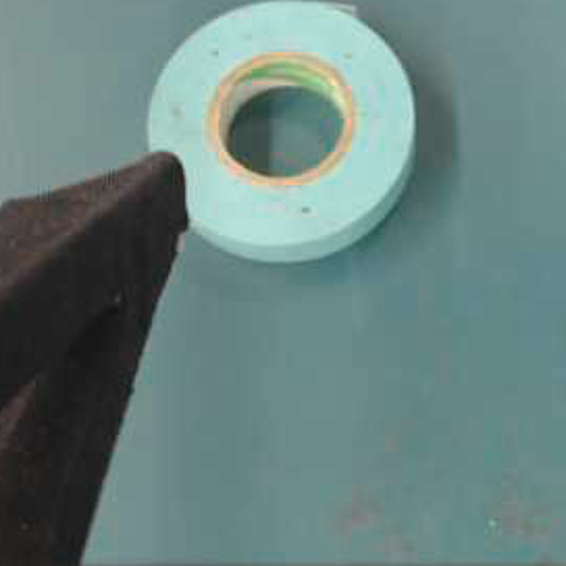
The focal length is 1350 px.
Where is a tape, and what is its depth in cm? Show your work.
Position in the image: (275, 44)
Edges: (226, 15), (349, 242)
Apparent size = √((349 − 226)² + (242 − 15)²) = 258 px
True size ≈ 5.4 cm
Depth = focal length × true size ÷ apparent size = 1350 × 5.4 ÷ 258 = 28.3 cm
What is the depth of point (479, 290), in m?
0.264
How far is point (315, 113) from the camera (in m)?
0.281
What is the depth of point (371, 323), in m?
0.262
